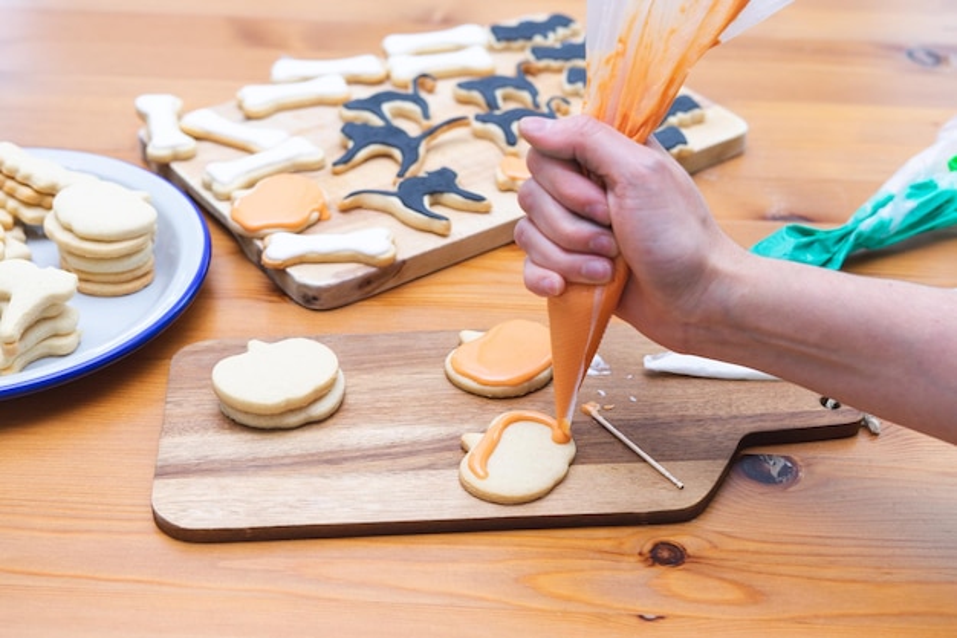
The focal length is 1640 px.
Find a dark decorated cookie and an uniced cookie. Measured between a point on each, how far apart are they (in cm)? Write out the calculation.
Dark decorated cookie: pixel (421, 201), depth ≈ 94.3 cm
Uniced cookie: pixel (280, 383), depth ≈ 79.2 cm
Offset across the image ≈ 11.7 cm
Depth offset = 94.3 - 79.2 = 15.1 cm
Straight-line distance = √(offset across the image² + depth offset²) = √(11.7² + 15.1²) = 19.1 cm
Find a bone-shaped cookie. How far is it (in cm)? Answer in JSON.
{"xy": [330, 248], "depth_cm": 89.9}
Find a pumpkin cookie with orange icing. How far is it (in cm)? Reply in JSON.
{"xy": [515, 458], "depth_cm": 77.2}
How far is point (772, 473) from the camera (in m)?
0.794
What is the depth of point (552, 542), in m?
0.749
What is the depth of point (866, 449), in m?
0.812
